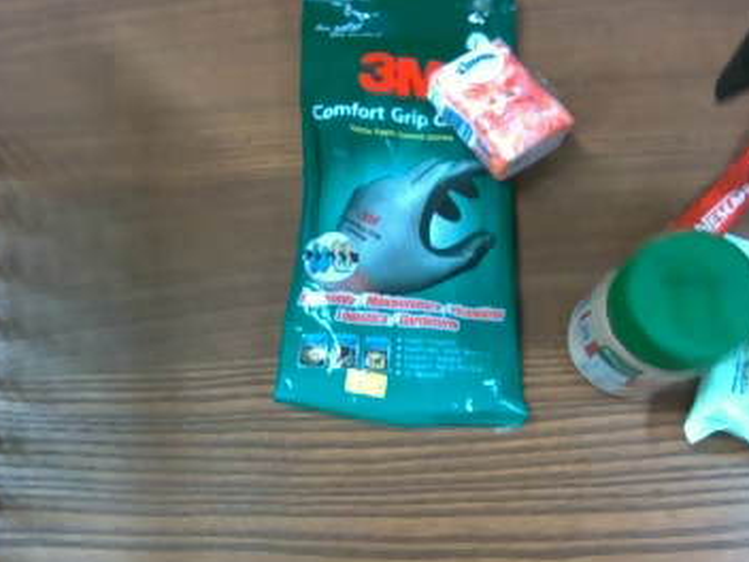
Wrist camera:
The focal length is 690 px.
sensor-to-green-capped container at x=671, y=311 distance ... 31.4 centimeters
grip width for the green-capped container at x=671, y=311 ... 5.9 centimeters
